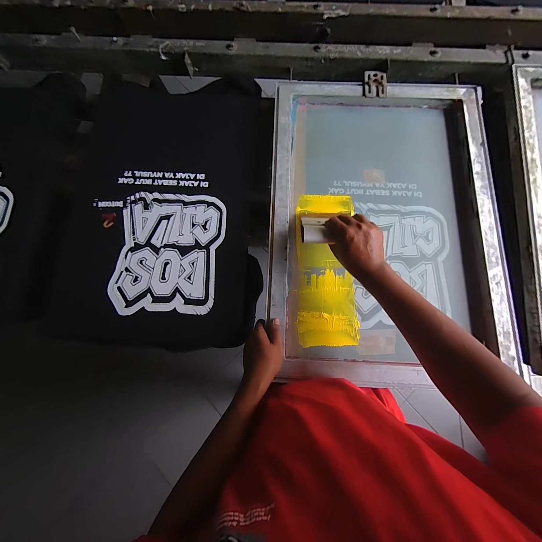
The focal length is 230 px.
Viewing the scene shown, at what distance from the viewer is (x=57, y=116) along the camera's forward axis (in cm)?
64.7

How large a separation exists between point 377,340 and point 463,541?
1.086ft

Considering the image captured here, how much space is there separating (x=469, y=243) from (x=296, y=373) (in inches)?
17.57

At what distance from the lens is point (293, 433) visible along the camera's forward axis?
0.28 m

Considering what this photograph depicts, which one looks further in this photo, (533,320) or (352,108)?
(352,108)

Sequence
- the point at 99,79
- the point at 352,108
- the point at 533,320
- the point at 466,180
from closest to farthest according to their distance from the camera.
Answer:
the point at 533,320 → the point at 466,180 → the point at 352,108 → the point at 99,79

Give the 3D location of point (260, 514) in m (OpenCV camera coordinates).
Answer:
(-0.009, 0.211, 0.203)

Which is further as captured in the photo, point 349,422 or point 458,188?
point 458,188

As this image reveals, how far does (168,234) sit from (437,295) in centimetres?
58.3

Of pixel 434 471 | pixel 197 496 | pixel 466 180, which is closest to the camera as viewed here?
pixel 434 471

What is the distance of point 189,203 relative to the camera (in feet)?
1.74

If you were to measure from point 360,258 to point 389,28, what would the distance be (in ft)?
2.17

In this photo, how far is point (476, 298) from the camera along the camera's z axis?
0.47m

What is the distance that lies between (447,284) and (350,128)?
42.9 cm

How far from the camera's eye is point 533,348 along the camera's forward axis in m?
0.44

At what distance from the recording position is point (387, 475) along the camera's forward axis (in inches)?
7.84

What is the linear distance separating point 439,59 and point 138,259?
833 millimetres

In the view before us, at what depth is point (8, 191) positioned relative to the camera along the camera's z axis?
0.53 metres

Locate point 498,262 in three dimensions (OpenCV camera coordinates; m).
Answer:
(0.453, -0.017, 0.466)

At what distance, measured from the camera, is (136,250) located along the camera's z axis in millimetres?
510

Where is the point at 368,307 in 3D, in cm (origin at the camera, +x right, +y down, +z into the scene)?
(19.9, 7.4, 47.8)

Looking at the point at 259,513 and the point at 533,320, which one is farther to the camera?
the point at 533,320

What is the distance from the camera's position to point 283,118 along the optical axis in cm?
53.8
